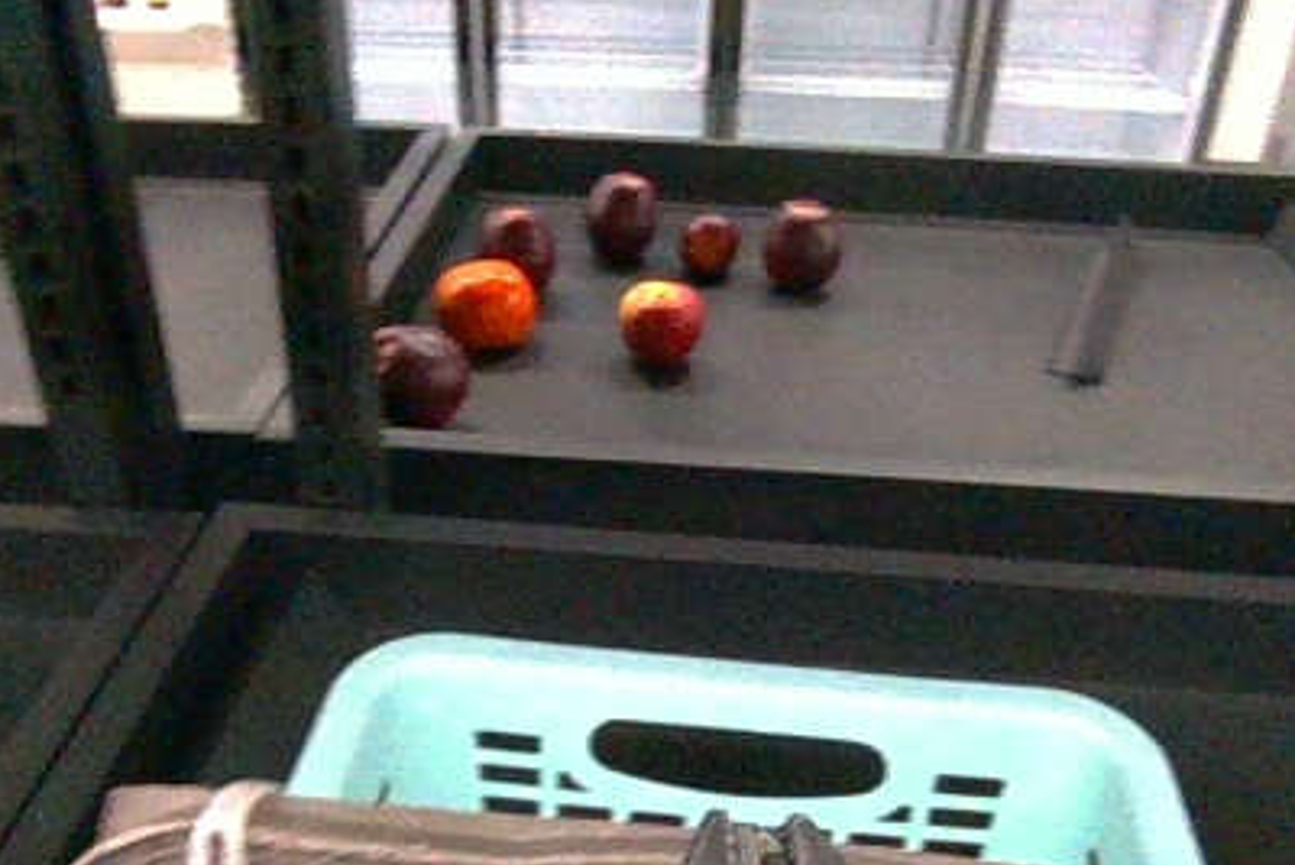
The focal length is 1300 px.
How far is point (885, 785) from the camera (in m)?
0.461
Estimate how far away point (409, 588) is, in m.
0.769
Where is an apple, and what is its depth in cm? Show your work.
Position in the image: (662, 312)
Edges: (662, 280), (662, 367)
Apparent size = 367 - 280 = 87 px
Real size: about 7.5 cm
Depth = focal length * real size / apparent size = 1300 * 7.5 / 87 = 112.1 cm
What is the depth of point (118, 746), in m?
0.608
